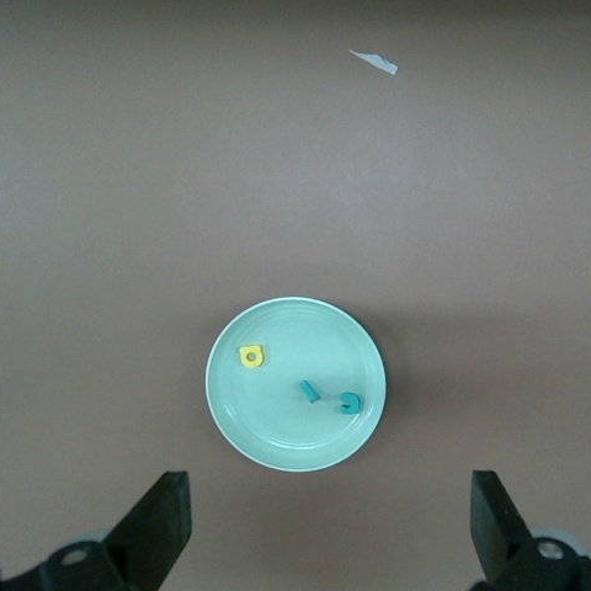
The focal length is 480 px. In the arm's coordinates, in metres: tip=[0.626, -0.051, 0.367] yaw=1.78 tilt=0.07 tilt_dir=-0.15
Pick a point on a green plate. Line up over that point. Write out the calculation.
Green plate: pixel (296, 431)
Going straight down, the gripper lands at: (361, 304)
Offset right in the image: about -0.078 m
Offset up in the image: about -0.144 m
Image right, in the arm's axes = (cos(yaw), sin(yaw)) = (cos(1.78), sin(1.78)) = (-0.208, 0.978)
Image up, in the arm's axes = (-sin(yaw), cos(yaw)) = (-0.978, -0.208)
Move = offset right * image right + offset up * image up = -0.078 * (-0.208, 0.978) + (-0.144) * (-0.978, -0.208) = (0.157, -0.046) m
Target = tip + move = (0.626, -0.051) + (0.157, -0.046) = (0.783, -0.097) m
Length of the move = sqrt(0.157^2 + (-0.046)^2) = 0.164 m
Lined up already (within 0.02 m)? 0.164 >= 0.02, so no
